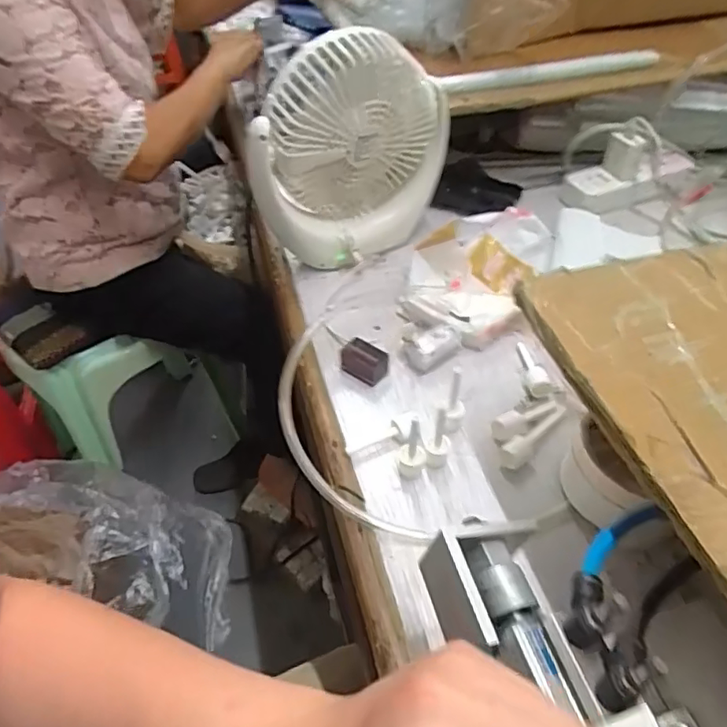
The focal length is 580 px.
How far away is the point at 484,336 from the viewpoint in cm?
52.9

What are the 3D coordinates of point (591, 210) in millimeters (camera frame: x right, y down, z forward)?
(263, -176, 665)

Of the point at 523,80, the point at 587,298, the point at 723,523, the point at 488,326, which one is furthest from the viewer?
the point at 523,80

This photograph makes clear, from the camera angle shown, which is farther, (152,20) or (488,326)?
(152,20)

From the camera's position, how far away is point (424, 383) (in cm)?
50.7

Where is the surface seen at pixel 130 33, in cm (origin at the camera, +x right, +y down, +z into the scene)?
(-34.1, -48.3, 84.4)

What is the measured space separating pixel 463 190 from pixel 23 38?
0.52 meters

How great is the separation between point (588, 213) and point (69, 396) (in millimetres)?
853

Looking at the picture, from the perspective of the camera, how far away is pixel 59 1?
2.123 ft

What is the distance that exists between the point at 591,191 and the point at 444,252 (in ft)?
0.77

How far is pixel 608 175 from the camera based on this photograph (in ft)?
2.20

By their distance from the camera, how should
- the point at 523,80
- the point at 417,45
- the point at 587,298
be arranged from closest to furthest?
the point at 587,298
the point at 523,80
the point at 417,45

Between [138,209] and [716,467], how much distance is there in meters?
0.83

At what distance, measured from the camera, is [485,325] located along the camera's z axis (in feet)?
1.70

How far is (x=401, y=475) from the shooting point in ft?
1.44

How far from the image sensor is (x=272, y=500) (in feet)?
3.64

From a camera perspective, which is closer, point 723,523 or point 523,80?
point 723,523

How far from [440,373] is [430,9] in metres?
0.47

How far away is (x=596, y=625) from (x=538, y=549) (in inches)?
6.25

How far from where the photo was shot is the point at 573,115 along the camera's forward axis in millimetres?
776

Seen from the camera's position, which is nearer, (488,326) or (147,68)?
(488,326)

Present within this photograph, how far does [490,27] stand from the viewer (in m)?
0.67

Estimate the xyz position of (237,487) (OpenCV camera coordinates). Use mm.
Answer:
(-270, 265, 1232)
